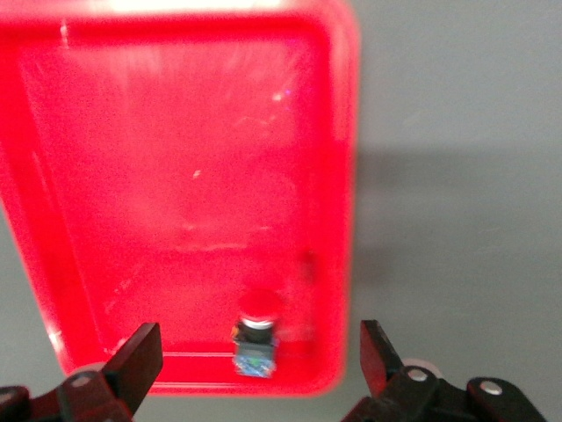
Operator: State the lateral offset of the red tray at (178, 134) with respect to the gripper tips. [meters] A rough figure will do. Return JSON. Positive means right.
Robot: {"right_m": -0.07}
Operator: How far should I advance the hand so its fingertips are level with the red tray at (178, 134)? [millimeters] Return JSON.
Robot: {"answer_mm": 106}
